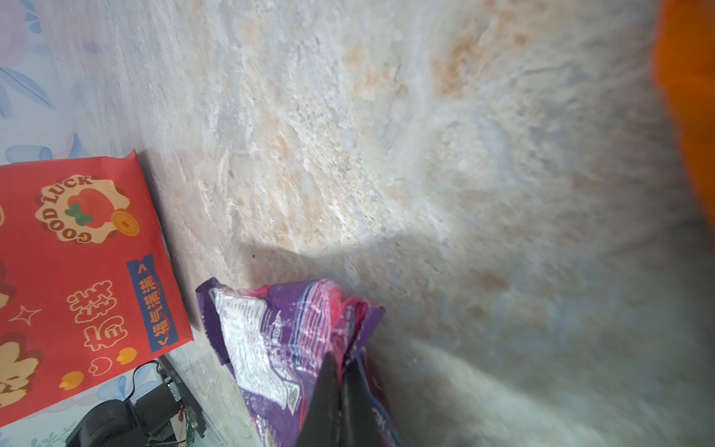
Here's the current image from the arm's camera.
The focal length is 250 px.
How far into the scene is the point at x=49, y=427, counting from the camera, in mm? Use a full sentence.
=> The z-distance from the camera to the point at x=49, y=427 is 603 mm.
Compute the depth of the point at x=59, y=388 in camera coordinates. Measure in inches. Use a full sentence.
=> The distance between the lens and the point at x=59, y=388 is 8.0 in.
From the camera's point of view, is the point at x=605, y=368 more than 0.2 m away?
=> no
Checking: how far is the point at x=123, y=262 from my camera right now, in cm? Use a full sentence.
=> From the lens, the point at x=123, y=262 is about 22.7 cm away.
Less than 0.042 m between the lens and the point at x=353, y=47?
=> no
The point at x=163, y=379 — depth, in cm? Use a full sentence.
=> In camera coordinates, the point at x=163, y=379 has a depth of 50.4 cm.
